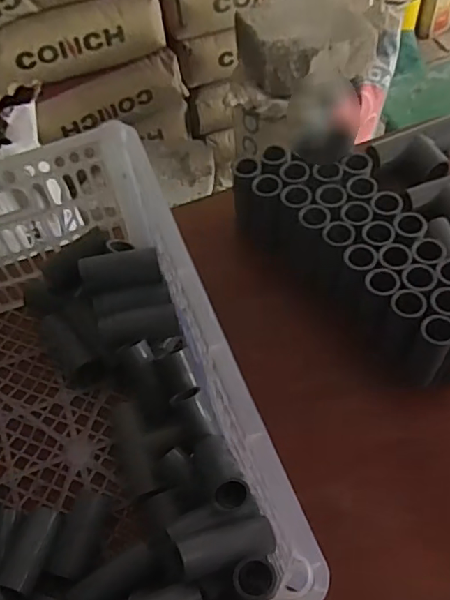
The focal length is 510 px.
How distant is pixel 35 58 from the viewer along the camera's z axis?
123.4 cm

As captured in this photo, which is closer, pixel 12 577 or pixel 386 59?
pixel 12 577

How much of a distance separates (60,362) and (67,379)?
2.0 centimetres

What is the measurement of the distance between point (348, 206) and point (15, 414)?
14.28 inches

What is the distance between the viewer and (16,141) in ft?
3.068

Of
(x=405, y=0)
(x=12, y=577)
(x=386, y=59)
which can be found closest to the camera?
(x=12, y=577)

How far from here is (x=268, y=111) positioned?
111.2 centimetres

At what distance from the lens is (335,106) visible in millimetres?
1086

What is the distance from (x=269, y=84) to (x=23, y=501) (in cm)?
91.0

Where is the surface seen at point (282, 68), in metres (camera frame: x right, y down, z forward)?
(0.107, -0.378, 1.075)

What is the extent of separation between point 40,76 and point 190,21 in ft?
1.151

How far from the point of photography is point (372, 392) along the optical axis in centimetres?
47.5

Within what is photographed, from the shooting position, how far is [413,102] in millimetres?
1286

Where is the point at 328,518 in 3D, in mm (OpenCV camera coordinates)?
(83, 179, 372)

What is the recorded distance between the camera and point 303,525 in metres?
0.250

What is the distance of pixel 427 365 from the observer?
43.7 centimetres

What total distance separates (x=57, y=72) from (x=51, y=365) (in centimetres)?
93.1

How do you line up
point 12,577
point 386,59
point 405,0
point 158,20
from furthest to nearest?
point 405,0
point 158,20
point 386,59
point 12,577

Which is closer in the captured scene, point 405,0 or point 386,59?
point 386,59

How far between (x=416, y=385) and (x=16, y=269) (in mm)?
395

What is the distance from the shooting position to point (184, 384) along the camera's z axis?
422mm

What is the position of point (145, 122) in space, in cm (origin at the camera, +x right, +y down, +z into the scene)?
(-18.9, -37.9, 141.4)
